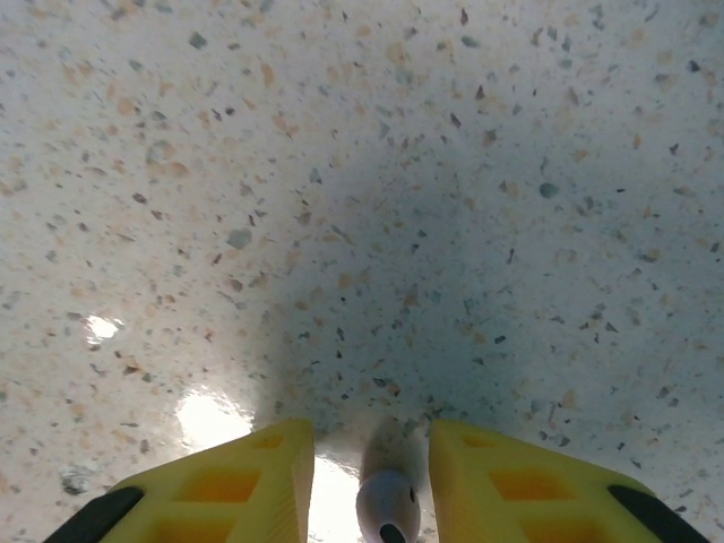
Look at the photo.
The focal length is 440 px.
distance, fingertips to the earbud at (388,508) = 0.5 inches.
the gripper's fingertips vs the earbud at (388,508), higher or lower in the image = Higher.
